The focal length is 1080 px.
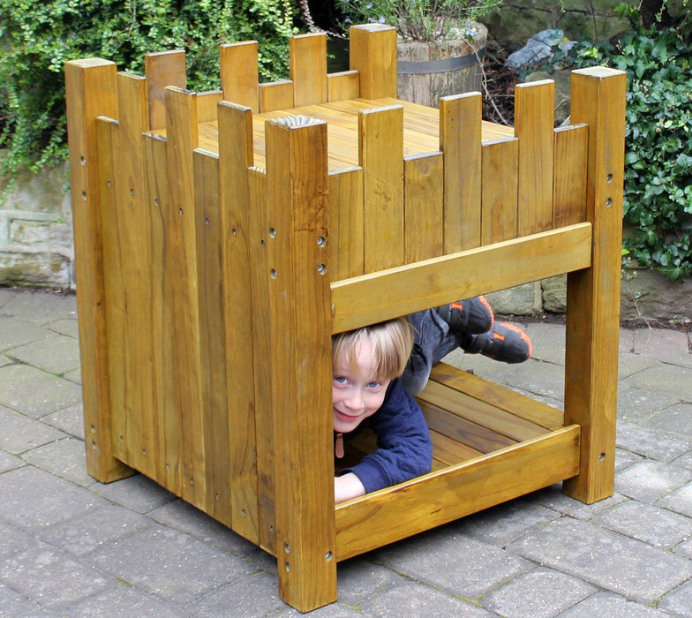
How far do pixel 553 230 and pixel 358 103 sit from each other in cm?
80

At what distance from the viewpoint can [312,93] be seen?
321 cm

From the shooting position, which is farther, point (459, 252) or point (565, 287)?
point (565, 287)

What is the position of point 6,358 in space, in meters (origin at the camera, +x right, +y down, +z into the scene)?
(-1.34, 0.20, 4.27)

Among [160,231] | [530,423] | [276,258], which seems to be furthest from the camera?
[530,423]

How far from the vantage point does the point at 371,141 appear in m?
2.36

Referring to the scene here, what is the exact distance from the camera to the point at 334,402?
109 inches

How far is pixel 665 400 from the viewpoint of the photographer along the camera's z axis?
3803 millimetres

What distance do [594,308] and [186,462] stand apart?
1164 mm

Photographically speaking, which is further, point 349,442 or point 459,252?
point 349,442

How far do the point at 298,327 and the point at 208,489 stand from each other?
0.70 meters

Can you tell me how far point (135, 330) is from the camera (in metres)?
2.98

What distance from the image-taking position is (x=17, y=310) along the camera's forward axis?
190 inches

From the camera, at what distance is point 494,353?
12.0ft

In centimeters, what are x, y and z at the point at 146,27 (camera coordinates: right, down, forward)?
(-89, -125, 480)

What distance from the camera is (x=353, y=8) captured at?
5.22 meters

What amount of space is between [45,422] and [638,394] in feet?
6.83

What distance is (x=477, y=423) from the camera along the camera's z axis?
3.35 meters

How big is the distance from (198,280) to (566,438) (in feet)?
3.67

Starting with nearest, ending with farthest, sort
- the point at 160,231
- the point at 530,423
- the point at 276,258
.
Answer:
the point at 276,258 < the point at 160,231 < the point at 530,423

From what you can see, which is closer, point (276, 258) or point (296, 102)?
point (276, 258)

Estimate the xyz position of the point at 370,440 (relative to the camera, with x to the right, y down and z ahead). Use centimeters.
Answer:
(7, 40, 331)

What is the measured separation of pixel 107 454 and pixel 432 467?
97 centimetres
